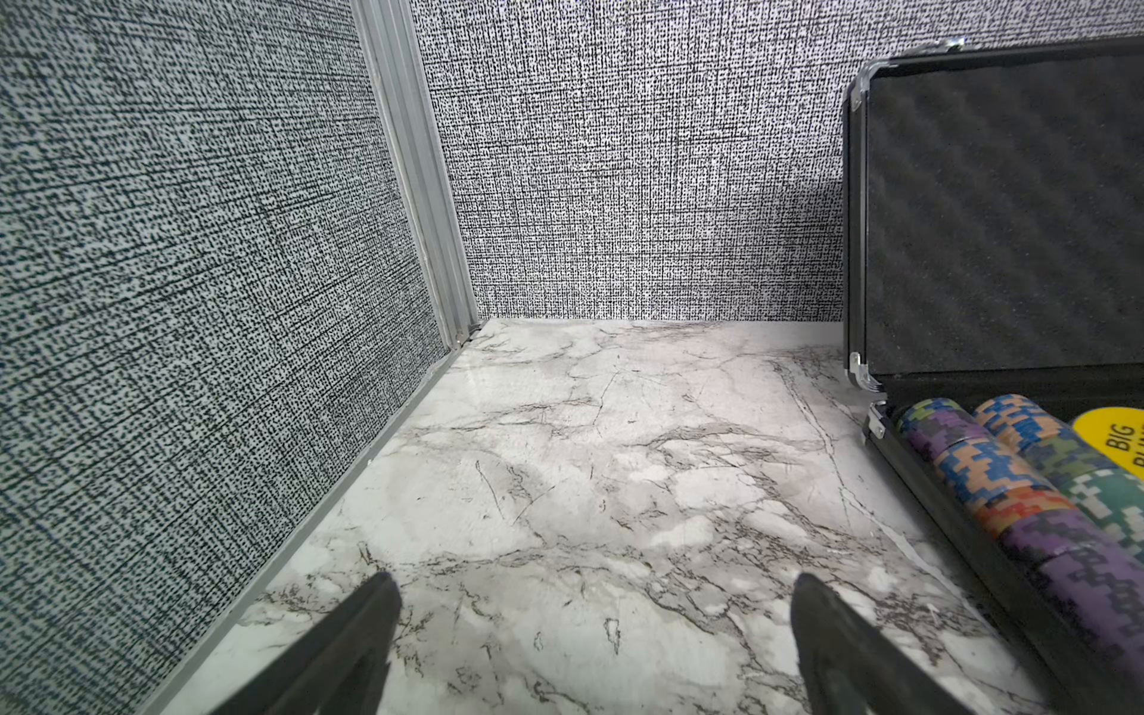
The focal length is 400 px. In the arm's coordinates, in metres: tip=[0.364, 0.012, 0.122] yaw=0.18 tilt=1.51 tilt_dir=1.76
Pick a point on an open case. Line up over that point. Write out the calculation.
Open case: at (991, 216)
Where the gripper would land: below the picture
Gap right in the picture ≈ 0.270 m
Gap up in the picture ≈ 0.212 m
Picture right, in the arm's axes = (cos(yaw), sin(yaw)) = (cos(0.18), sin(0.18)) = (0.984, 0.179)
Picture up, in the arm's axes = (-sin(yaw), cos(yaw)) = (-0.179, 0.984)
Move = gap right × picture right + gap up × picture up = 0.270 × (0.984, 0.179) + 0.212 × (-0.179, 0.984) = (0.228, 0.257) m
Goal = tip + move = (0.364, 0.012) + (0.228, 0.257) = (0.592, 0.269) m
Distance to move = √(0.228² + 0.257²) = 0.344 m
Lined up before the move (within 0.02 m)? 0.344 ≥ 0.02, so no
